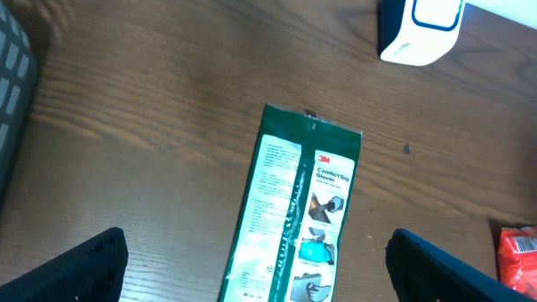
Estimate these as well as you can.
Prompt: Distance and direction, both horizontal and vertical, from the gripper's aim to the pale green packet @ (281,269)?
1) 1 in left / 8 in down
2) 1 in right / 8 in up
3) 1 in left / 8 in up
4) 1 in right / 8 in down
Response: 4

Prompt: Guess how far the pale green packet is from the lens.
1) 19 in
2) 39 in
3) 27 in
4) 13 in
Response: 4

